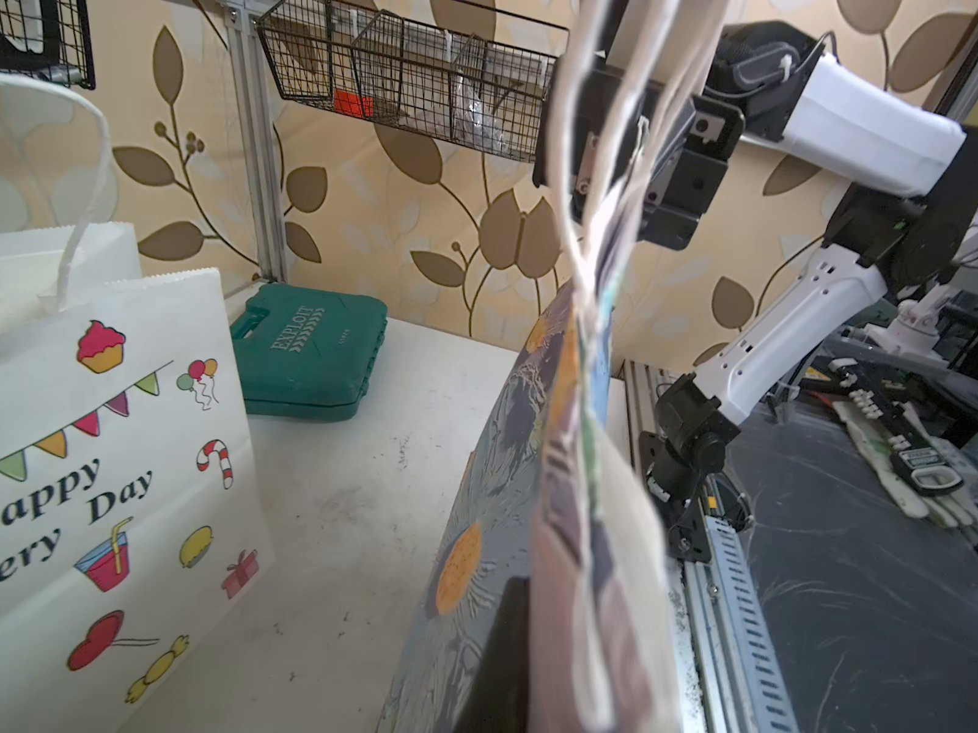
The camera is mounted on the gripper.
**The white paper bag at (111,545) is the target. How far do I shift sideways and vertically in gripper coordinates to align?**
left 23.9 cm and down 10.1 cm

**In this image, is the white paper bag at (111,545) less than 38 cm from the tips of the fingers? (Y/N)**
Y

